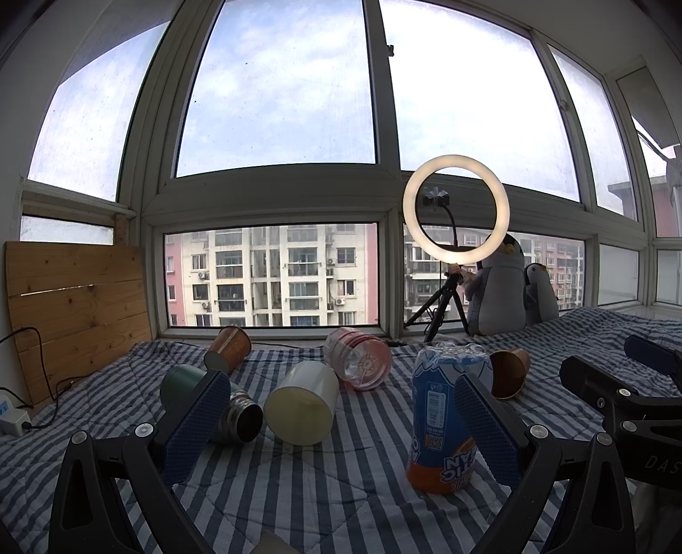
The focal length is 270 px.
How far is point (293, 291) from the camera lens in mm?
767

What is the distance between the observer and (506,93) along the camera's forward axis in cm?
75.9

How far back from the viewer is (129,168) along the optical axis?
58.8 cm

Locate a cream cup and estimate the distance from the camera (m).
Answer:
(304, 403), 0.258 m

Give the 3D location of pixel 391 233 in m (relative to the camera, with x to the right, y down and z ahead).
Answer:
(0.134, -0.116, 0.719)

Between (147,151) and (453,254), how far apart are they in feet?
3.072

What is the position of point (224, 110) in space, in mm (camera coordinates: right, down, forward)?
(-358, -519, 675)

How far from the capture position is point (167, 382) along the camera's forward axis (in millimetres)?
266

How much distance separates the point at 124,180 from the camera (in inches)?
23.04

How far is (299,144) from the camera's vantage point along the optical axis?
0.698 metres

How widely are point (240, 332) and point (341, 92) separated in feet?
2.389

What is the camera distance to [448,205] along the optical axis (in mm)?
668

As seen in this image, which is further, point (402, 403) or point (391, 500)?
point (402, 403)

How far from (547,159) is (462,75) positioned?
1.537 feet

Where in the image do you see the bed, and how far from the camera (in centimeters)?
(297, 490), 18.5 centimeters

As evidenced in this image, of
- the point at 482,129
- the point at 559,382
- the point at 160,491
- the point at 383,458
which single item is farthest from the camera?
the point at 482,129

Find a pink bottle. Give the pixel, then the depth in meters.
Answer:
[359,357], 0.393 meters

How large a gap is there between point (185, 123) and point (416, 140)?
736 mm

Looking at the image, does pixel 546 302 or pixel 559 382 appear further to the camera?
pixel 546 302

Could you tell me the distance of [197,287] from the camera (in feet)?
2.433

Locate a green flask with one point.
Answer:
(180, 385)
